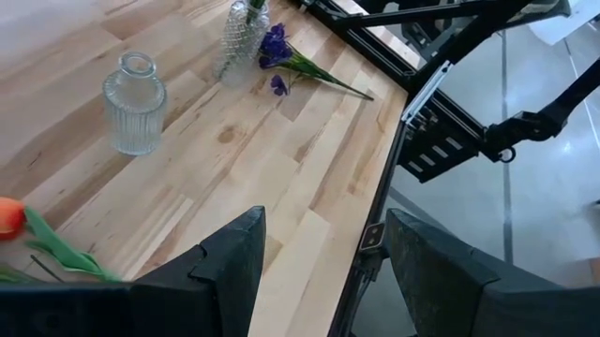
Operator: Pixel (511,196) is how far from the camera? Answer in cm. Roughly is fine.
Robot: 232 centimetres
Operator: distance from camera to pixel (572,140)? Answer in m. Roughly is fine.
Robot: 3.41 metres
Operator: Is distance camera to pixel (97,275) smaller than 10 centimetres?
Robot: No
